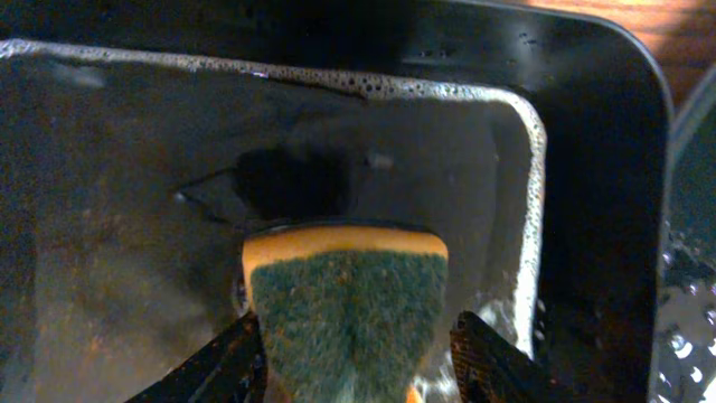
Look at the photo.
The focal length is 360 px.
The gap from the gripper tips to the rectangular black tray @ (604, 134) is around 8.7 cm.
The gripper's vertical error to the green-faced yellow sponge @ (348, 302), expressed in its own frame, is 1.7 cm up.
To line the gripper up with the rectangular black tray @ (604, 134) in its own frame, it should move 7.0 cm right and 4.5 cm up.
